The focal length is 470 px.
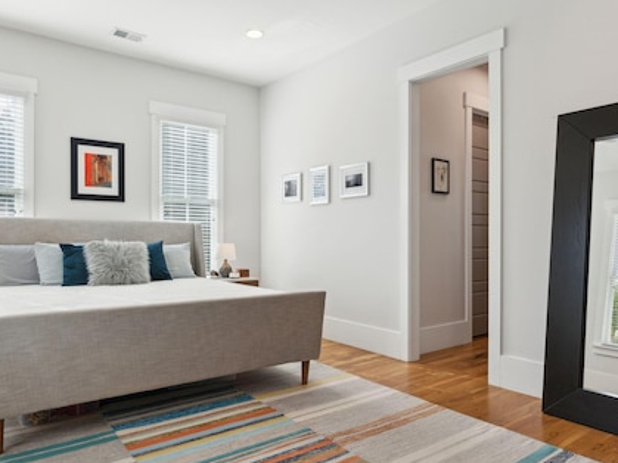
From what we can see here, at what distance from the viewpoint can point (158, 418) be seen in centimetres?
265

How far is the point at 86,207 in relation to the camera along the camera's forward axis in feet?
15.1

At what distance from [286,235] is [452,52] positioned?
104 inches

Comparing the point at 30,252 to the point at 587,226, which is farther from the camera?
the point at 30,252

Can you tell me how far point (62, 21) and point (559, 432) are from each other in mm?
4790

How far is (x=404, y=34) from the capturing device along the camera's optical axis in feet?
13.4

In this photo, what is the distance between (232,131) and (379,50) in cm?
211

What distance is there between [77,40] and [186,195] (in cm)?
184

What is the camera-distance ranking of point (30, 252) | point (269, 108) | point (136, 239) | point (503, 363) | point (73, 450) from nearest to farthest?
point (73, 450) < point (503, 363) < point (30, 252) < point (136, 239) < point (269, 108)

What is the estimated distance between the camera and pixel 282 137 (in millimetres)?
5510

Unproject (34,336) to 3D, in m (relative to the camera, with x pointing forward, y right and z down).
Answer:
(2.23, -1.33, 0.51)

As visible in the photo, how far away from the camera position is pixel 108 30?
4.23 metres

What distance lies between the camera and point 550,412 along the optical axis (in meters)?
2.78

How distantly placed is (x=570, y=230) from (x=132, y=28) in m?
3.89

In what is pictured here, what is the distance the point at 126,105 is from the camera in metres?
4.85

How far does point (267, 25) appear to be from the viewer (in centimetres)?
417

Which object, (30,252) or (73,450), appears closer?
(73,450)

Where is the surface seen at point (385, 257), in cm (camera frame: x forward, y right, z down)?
(426, 69, 23)

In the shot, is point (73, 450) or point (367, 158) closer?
point (73, 450)

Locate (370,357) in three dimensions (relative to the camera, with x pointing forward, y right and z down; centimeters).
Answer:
(413, 54, 112)

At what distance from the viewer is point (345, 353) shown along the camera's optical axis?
4295mm

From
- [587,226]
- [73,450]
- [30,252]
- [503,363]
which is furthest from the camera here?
[30,252]

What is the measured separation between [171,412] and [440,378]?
77.3 inches
